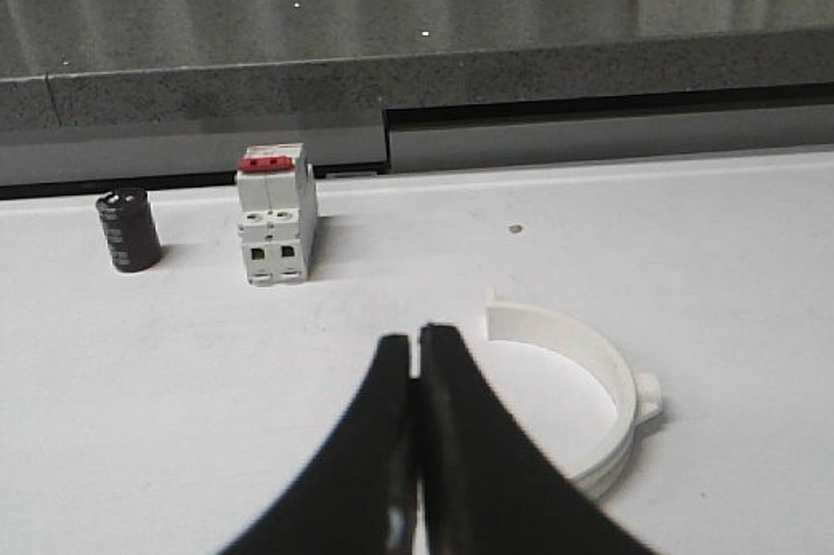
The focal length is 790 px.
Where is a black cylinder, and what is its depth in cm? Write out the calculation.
Pixel: (130, 230)
Edges: (118, 189), (141, 270)
Size in pixels = sqrt((141 - 118)**2 + (270 - 189)**2) = 84 px
Real size ~ 5.3 cm
Distance = focal length * real size / size in pixels = 790 * 5.3 / 84 = 49.8 cm
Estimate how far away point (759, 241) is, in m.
0.48
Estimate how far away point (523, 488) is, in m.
0.07
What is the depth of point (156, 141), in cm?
58.1
